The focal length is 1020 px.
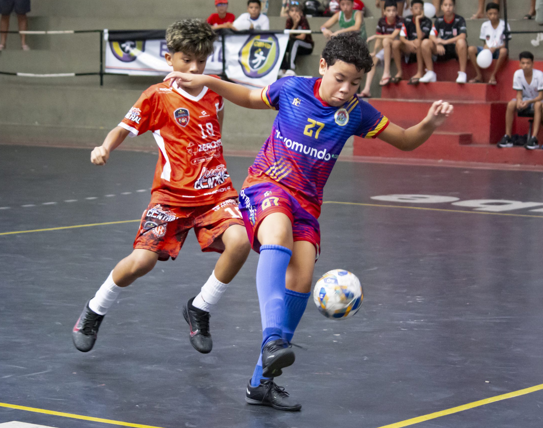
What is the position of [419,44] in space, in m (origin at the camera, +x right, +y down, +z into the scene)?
(2.67, -3.08, 18.32)

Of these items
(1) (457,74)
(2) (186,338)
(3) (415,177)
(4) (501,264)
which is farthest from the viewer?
(1) (457,74)

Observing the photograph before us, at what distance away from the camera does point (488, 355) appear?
5.44 m

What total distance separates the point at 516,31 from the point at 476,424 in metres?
14.7

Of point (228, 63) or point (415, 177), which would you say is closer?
point (415, 177)

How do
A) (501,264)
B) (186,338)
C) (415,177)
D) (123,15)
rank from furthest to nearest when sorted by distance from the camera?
(123,15) > (415,177) > (501,264) > (186,338)

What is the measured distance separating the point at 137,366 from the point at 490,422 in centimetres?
185

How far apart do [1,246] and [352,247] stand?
3040 mm

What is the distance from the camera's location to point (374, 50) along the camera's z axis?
19.5 m

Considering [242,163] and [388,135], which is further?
[242,163]

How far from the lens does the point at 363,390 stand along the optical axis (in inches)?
189

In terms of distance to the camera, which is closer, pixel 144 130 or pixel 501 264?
pixel 144 130

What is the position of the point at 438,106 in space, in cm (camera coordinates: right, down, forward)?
(82, -53, 495)

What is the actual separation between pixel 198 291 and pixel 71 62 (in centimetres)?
1655

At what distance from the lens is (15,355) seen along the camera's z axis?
5.35m

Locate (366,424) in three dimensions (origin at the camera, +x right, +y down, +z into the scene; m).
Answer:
(0.40, 0.89, 4.29)

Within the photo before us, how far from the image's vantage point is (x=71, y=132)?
71.5 ft

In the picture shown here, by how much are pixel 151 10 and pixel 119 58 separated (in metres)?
2.89

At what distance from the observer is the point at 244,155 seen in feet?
61.7

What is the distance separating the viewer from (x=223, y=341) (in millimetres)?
5756

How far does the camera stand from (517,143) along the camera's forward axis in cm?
1727

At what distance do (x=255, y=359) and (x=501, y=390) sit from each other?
1297 millimetres

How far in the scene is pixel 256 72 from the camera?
19.5 metres
